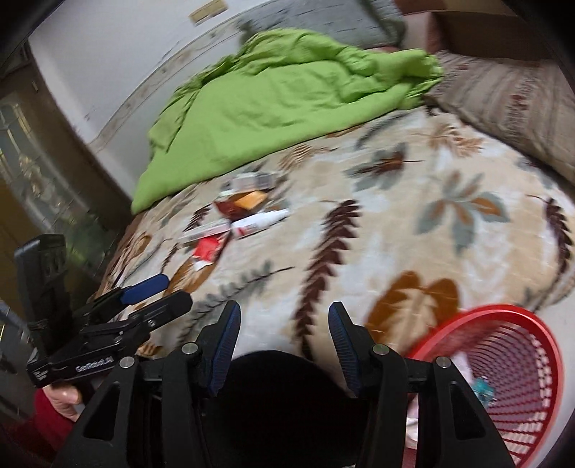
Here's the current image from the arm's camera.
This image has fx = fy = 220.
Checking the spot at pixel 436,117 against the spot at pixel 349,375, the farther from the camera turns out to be the spot at pixel 436,117.
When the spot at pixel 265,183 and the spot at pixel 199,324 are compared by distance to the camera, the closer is the spot at pixel 199,324.
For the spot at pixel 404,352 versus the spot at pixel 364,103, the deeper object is the spot at pixel 364,103.
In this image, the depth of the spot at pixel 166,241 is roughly 526 mm.
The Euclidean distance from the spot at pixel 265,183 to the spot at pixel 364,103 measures 386 mm.
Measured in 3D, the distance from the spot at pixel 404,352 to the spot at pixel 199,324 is 276 mm.
